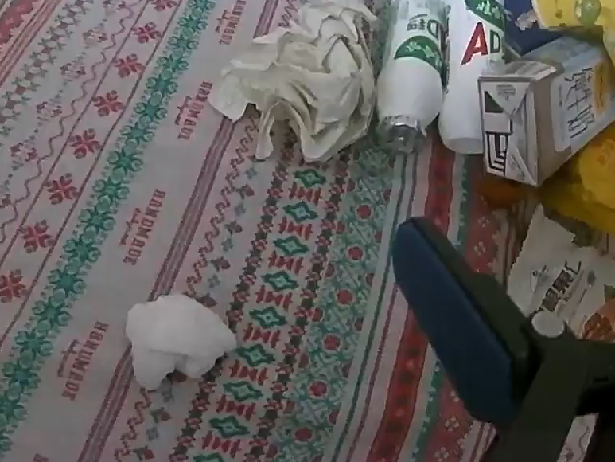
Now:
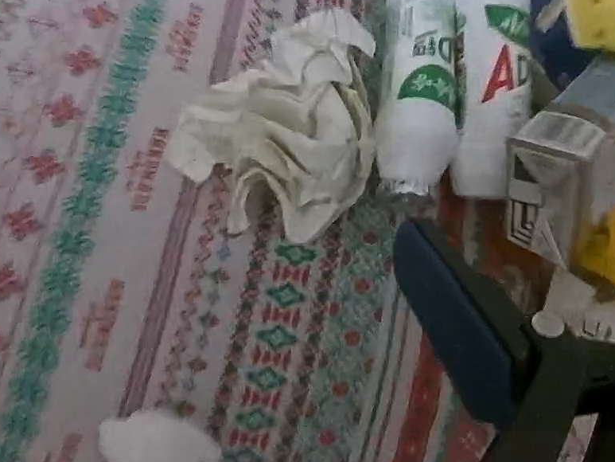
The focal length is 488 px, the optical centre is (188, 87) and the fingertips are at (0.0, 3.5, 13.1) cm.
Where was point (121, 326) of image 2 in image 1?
[158, 228]
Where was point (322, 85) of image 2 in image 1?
[333, 38]
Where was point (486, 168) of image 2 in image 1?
[466, 114]
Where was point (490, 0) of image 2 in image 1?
out of view
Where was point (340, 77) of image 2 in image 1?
[348, 35]
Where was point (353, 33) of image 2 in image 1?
[360, 7]
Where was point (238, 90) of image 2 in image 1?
[270, 44]
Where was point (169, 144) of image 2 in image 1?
[212, 92]
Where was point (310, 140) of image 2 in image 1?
[323, 76]
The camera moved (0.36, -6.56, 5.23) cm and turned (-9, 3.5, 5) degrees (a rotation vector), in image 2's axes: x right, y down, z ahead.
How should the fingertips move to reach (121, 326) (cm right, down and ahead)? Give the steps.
Same point in image 1: (158, 228)
Lens distortion: too large to triangulate
Depth ≈ 18.1 cm
Right of the camera ≈ -2.7 cm
Down from the camera ≈ 9.7 cm
Offset = (right, down, depth) - fingertips = (-2.7, 9.7, 18.1) - (0.0, 3.5, 13.1) = (-2.7, 6.2, 5.0) cm
Would the fingertips close on that exact spot? no
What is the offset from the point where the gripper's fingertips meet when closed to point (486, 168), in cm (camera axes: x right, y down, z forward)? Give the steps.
Same point in image 1: (466, 114)
Lens distortion: too large to triangulate
Depth ≈ 17.7 cm
Right of the camera ≈ 12.7 cm
Down from the camera ≈ 3.4 cm
Offset = (right, down, depth) - fingertips = (12.7, 3.4, 17.7) - (0.0, 3.5, 13.1) = (12.7, -0.1, 4.6) cm
Would the fingertips close on that exact spot? no
